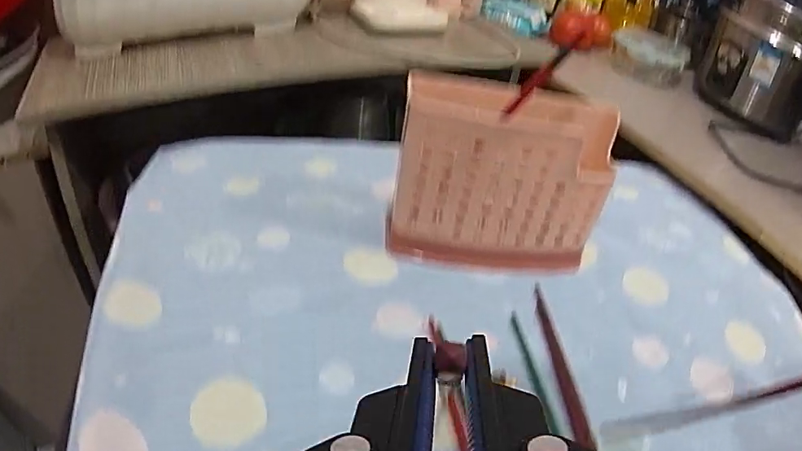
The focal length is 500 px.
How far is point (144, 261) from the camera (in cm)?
35.9
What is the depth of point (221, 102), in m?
0.612
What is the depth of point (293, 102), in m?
0.717
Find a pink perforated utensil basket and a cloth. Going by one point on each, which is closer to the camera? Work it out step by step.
Pink perforated utensil basket: at (497, 197), depth: about 40.2 cm
Cloth: at (550, 384), depth: about 35.1 cm
Depths: 35.1 < 40.2
Closer: cloth
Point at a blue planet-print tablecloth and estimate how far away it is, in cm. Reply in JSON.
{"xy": [252, 311], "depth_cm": 35.1}
